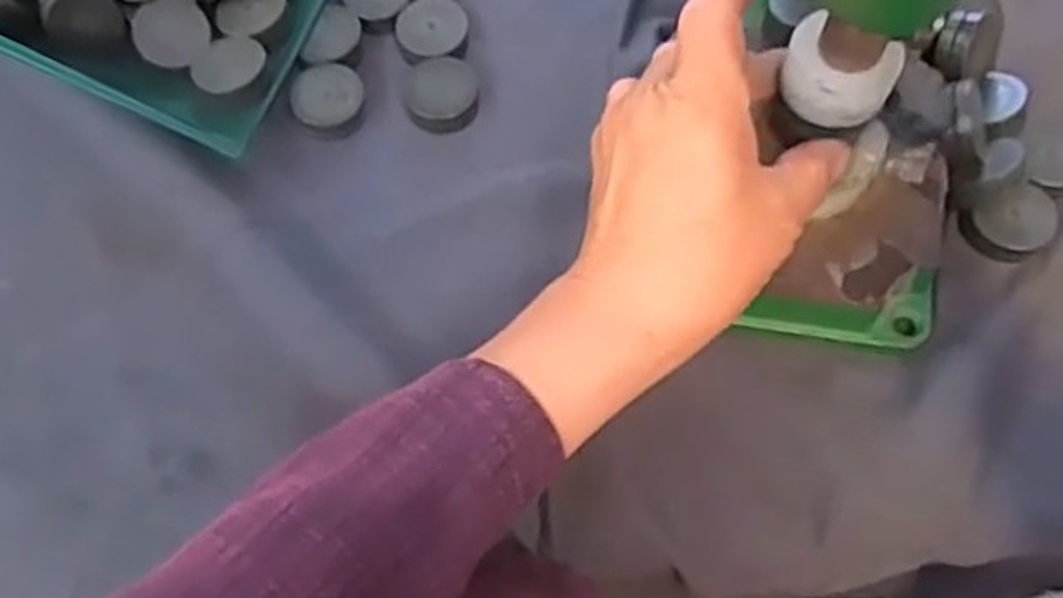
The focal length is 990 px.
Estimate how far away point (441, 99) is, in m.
0.44
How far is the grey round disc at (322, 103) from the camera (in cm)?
44.8
